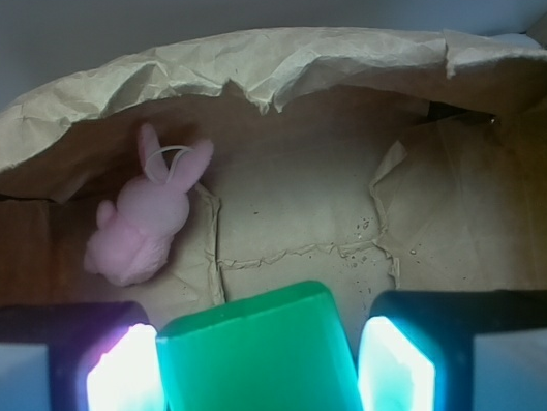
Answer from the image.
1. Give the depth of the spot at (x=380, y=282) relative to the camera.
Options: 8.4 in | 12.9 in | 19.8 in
8.4 in
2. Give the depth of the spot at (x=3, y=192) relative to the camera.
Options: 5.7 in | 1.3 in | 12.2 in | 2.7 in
5.7 in
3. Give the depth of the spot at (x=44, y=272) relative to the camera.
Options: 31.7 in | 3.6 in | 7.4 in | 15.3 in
7.4 in
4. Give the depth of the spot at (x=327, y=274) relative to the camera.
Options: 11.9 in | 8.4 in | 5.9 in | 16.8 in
8.4 in
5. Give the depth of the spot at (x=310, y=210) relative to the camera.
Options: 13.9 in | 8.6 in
8.6 in
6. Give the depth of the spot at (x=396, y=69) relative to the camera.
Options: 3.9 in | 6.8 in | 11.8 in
3.9 in
